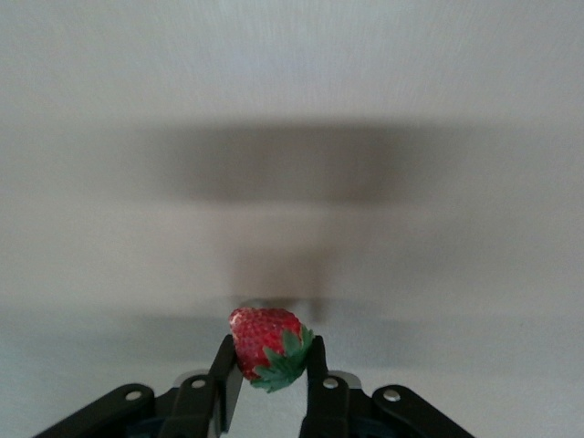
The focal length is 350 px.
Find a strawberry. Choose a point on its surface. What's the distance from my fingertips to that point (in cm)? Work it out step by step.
Where the fingertips would meet: at (272, 356), depth: about 16.4 cm
Strawberry: at (272, 342), depth: about 13.7 cm
Ahead = object depth - fingertip depth = 13.7 - 16.4 = -2.7 cm
Right of the fingertips: about 0.2 cm
Down from the fingertips: about -1.6 cm
Straight-line distance = sqrt(ahead^2 + right^2 + down^2) = sqrt((-2.7)^2 + 0.2^2 + (-1.6)^2) = 3.1 cm
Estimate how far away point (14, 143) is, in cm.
12.9
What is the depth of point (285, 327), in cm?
14.0
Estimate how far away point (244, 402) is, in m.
0.18
